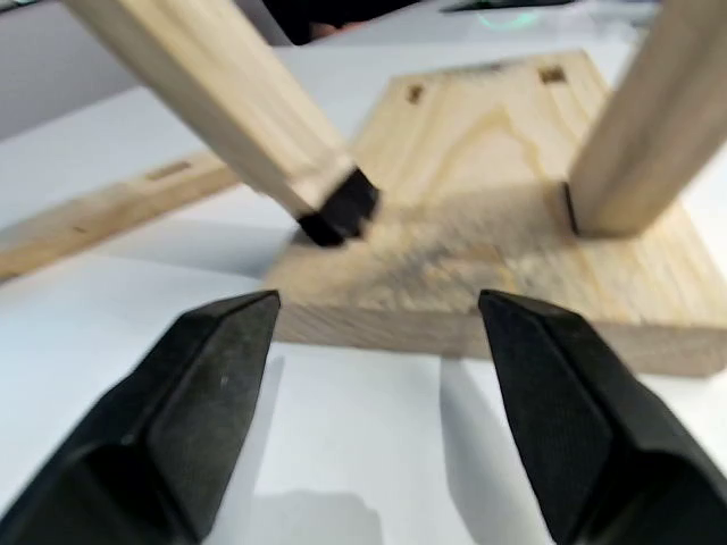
<question>Range to the spot at pixel [226, 349], in mm? No need to be exact. Just the number.</question>
<answer>71</answer>
<question>Which of these two is further from the camera: the spot at pixel [558, 517], the spot at pixel [242, 172]?</question>
<answer>spot at pixel [242, 172]</answer>
<question>distance from camera to the spot at pixel [566, 267], in mm? No need to be exact. Just the number.</question>
<answer>104</answer>
<question>What depth does the camera see the spot at pixel [638, 258] at, in mm? No need to be exact. Just the number.</question>
<answer>101</answer>
<question>Depth of the spot at pixel [566, 110] from the viewer, in mm? No need to be exact. Just the number.</question>
<answer>173</answer>
<question>need distance the spot at pixel [566, 267] to the spot at pixel [566, 110]
Measure in mm. No need to be exact. Just the number.</question>
<answer>115</answer>
<question>Could you estimate how far the spot at pixel [492, 526] is from the camera, in mm? No need to be exact. Just the number.</question>
<answer>82</answer>
<question>If I drew a straight line from the spot at pixel [638, 258] to the spot at pixel [226, 349], how long would it be, in mm? No need to be exact. Just the number.</question>
<answer>114</answer>
